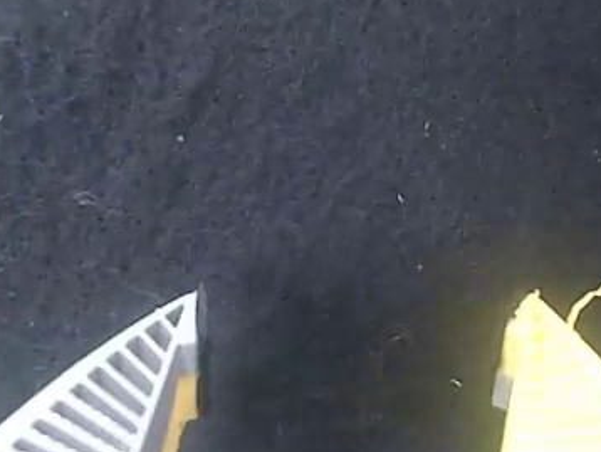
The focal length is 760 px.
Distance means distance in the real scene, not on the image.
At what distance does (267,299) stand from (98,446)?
59mm

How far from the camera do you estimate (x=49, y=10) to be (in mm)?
137

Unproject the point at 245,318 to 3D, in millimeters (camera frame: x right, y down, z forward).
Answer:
(-10, 17, 140)

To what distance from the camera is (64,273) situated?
13.7 centimetres

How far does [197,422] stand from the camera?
139mm

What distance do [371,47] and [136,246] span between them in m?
0.057

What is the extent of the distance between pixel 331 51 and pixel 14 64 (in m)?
0.058

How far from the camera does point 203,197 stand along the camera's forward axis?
5.47 inches

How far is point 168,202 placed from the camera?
0.454 feet

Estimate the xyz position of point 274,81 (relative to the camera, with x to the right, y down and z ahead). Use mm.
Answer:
(-5, -27, 140)

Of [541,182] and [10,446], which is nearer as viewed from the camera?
[10,446]

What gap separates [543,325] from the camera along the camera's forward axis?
12.0 centimetres

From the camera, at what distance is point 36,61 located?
137 mm

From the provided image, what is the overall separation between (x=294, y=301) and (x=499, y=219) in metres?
0.041

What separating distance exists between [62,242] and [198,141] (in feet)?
0.100

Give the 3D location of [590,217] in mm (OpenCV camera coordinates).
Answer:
(54, -2, 145)

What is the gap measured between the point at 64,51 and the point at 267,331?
6.3 cm

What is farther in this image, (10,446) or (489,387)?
(489,387)

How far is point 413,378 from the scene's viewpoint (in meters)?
0.142

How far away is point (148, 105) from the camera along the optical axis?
13.8 cm
